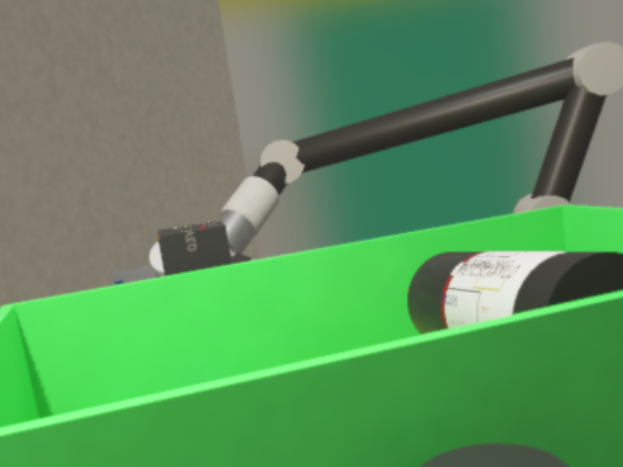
The image puts the spot at 199,285 at a depth of 0.723 m.
For the spot at 566,148 versus the spot at 335,335, closer to the camera is the spot at 335,335.
The spot at 356,360 has a depth from the camera of 0.355 m.
Judging by eye, the spot at 150,384 is 0.718 m from the camera.
The camera is separated from the spot at 144,354 by 0.714 m.
The spot at 112,351 appears at a camera distance of 0.707 m.
Taking depth into account, the spot at 144,354 and the spot at 335,335 are 0.194 m apart.
A straight line from the spot at 150,384 to the spot at 199,285 would be 0.109 m long.
